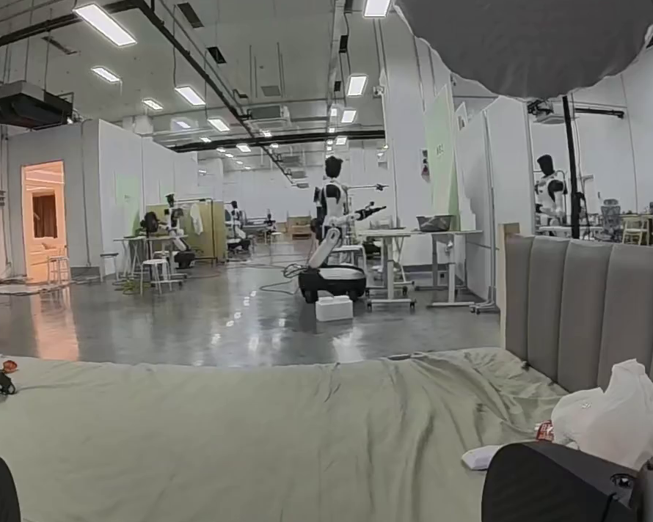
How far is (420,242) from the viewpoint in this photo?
5.20m

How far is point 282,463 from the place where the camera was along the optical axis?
0.70 meters

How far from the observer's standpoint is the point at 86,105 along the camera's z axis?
646.3cm

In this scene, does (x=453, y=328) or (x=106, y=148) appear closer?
(x=453, y=328)

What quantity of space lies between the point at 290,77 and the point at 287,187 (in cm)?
223.8

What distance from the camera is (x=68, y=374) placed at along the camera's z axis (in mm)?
1078

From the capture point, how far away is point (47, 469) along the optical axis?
0.59m

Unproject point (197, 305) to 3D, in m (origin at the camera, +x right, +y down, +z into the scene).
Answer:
(-1.435, 0.505, 4.481)

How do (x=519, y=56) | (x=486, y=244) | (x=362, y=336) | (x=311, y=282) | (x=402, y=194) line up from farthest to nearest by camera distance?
(x=402, y=194) > (x=311, y=282) > (x=486, y=244) > (x=362, y=336) > (x=519, y=56)

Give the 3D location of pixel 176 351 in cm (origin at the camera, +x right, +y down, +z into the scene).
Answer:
(-110.5, 69.0, 293.2)

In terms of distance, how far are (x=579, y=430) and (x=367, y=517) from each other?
1.173 ft

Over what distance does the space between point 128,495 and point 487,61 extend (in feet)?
4.67

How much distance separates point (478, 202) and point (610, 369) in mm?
3343

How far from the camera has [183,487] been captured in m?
0.60

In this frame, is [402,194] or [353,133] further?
[353,133]

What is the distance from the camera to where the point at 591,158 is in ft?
21.85

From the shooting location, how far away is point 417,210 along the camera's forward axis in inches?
226.87

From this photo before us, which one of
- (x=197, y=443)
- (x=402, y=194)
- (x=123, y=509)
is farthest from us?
(x=402, y=194)

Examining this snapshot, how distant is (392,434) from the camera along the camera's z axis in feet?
2.61

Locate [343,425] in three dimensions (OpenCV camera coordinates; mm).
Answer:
(44, 346, 841)

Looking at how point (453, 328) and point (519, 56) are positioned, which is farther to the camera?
point (453, 328)

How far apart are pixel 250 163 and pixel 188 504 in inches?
273.24

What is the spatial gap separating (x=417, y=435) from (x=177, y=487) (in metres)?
0.46
